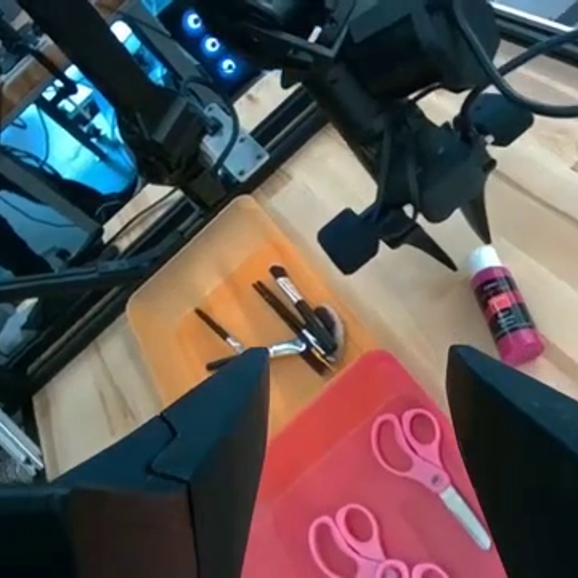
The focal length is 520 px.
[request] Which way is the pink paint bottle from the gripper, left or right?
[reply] right
